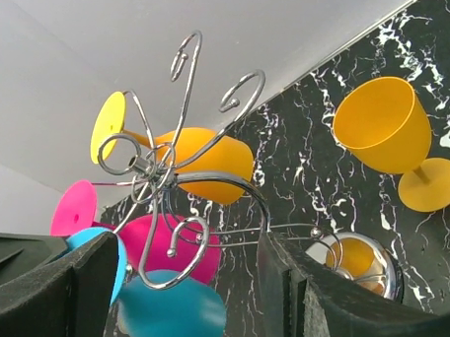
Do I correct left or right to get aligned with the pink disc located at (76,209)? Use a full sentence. To reach the pink disc located at (76,209), the hand has to go left.
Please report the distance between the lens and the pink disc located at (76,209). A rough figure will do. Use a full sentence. The camera is separated from the pink disc located at (76,209) by 14 inches.
